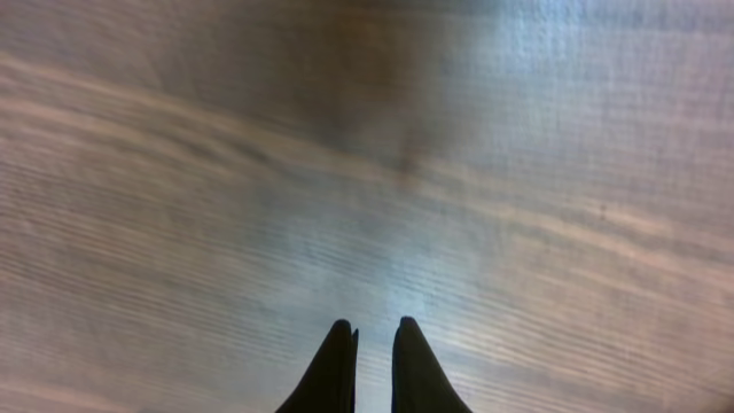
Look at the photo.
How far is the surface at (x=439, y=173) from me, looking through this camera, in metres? Close to 0.119 metres.
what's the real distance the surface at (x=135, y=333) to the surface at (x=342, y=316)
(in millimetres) Around 95 millimetres, point to point.
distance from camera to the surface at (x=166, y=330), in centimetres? Approximately 16.1 centimetres.
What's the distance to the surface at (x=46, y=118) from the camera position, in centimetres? I'd estimate 12.4 centimetres.
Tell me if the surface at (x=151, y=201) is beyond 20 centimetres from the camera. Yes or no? No.
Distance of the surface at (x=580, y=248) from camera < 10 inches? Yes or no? Yes.
